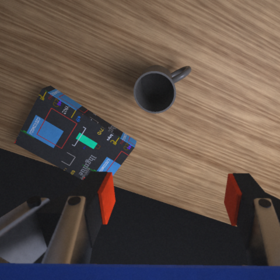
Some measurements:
remaining stroke from the gripper tips to the book (centimetres)	31.2
the book left or right of hand	left
